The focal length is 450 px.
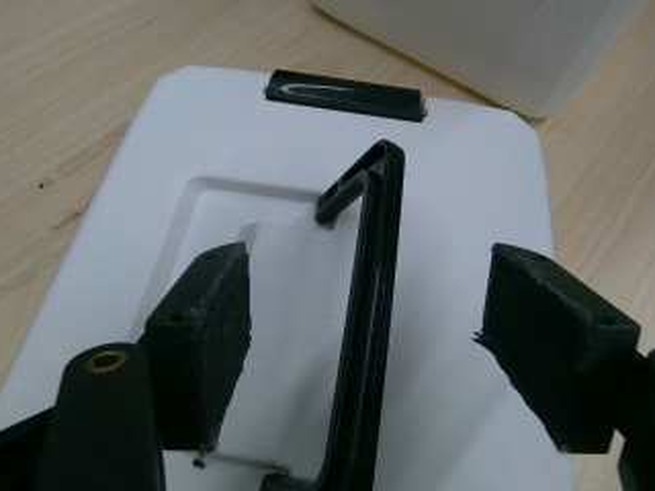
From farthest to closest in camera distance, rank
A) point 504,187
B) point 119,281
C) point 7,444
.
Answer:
point 504,187
point 119,281
point 7,444

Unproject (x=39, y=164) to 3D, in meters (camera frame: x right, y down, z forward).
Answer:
(-0.134, -0.038, 0.207)

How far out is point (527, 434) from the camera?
140mm

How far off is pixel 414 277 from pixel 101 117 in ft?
0.567

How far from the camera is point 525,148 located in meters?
0.189

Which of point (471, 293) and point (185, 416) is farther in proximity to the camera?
point (471, 293)

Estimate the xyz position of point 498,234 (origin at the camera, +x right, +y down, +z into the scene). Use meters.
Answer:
(0.065, -0.004, 0.170)

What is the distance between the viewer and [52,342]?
14.4 cm

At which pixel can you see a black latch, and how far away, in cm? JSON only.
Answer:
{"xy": [346, 95], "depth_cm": 19.5}

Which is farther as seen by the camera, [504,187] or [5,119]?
[5,119]

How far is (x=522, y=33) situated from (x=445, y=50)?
1.60 inches

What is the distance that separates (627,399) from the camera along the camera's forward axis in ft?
0.228

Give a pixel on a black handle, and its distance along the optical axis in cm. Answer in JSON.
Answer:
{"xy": [371, 307], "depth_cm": 8.5}

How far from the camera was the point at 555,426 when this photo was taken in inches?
3.02

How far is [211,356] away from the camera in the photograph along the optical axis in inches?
2.93

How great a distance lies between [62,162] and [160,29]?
9.9 centimetres

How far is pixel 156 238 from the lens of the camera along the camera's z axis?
16.3cm

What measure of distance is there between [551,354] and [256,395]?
0.094 m

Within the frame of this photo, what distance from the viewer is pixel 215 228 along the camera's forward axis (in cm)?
17.1
